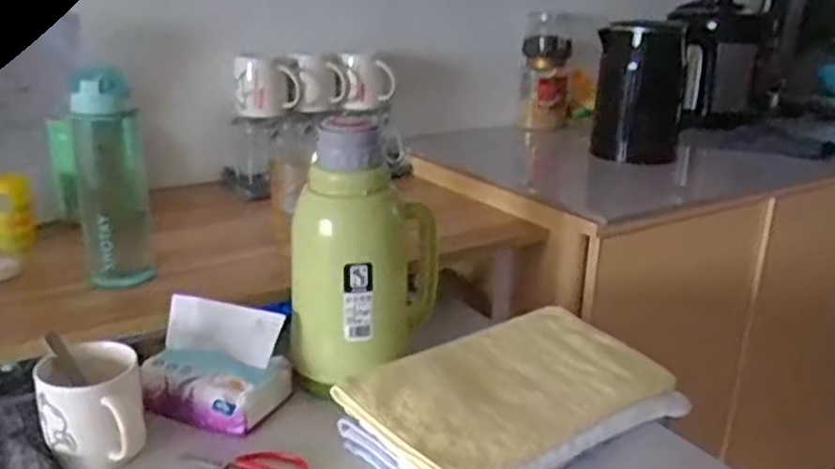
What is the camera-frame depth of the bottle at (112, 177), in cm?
81.1
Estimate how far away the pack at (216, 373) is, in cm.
76.5
